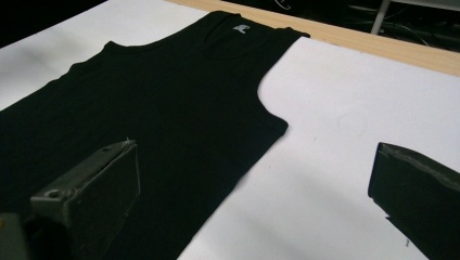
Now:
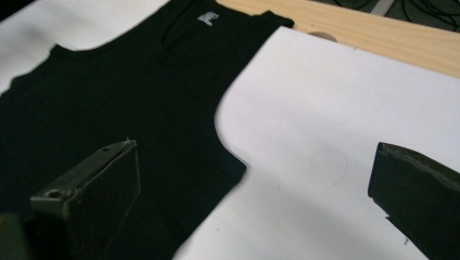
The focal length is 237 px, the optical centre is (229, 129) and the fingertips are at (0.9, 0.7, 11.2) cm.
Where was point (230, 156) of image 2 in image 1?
[274, 117]
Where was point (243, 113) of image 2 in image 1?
[280, 91]
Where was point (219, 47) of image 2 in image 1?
[254, 47]
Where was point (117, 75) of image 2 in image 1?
[168, 64]
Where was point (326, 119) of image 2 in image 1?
[345, 96]
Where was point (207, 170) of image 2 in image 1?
[256, 127]
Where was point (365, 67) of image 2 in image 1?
[370, 64]
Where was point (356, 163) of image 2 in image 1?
[372, 123]
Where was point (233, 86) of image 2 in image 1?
[269, 73]
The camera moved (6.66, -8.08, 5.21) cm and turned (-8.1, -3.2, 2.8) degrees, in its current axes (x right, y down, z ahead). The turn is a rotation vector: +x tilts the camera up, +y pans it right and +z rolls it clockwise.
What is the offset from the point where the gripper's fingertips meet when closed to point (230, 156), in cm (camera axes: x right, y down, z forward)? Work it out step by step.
Match in image 1: (274, 117)
Lens distortion: small
Without the rotation = (274, 117) rotated by (8.1, 3.2, -2.8) degrees = (287, 80)
Shift in y = 80 − 156 = -76 px
Pixels from centre = 80 − 129 = -49 px
Depth = (focal length × move down − pixels from centre × move ahead) ÷ shift = (237 × (-8.08) − (-49) × 5.21) ÷ (-76) = (-1914.96 − (-255.29)) ÷ (-76) = -1659.67 ÷ (-76) = 21.8 cm
Right of the camera = (x − centre x) × depth ÷ focal length = (230 − 229) × 21.8 ÷ 237 = 0.1 cm
Down from the camera = (y − centre y) × depth ÷ focal length = (156 − 129) × 21.8 ÷ 237 = 2.5 cm
Offset = (right, down, depth) − fingertips = (0.1, 2.5, 21.8) − (0.9, 0.7, 11.2) = (-0.8, 1.8, 10.6) cm
Would closing now pinch that exact spot? no
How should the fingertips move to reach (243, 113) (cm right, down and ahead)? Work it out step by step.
Match in image 1: (280, 91)
Lens distortion: small
Without the rotation = (280, 91) rotated by (8.1, 3.2, -2.8) degrees = (293, 52)
Shift in y = 52 − 113 = -61 px
Pixels from centre = 52 − 129 = -77 px
Depth = (focal length × move down − pixels from centre × move ahead) ÷ shift = (237 × (-8.08) − (-77) × 5.21) ÷ (-61) = (-1914.96 − (-401.17)) ÷ (-61) = -1513.79 ÷ (-61) = 24.8 cm
Right of the camera = (x − centre x) × depth ÷ focal length = (243 − 229) × 24.8 ÷ 237 = 1.5 cm
Down from the camera = (y − centre y) × depth ÷ focal length = (113 − 129) × 24.8 ÷ 237 = -1.7 cm
Offset = (right, down, depth) − fingertips = (1.5, -1.7, 24.8) − (0.9, 0.7, 11.2) = (0.6, -2.4, 13.6) cm
Would closing now pinch that exact spot? no
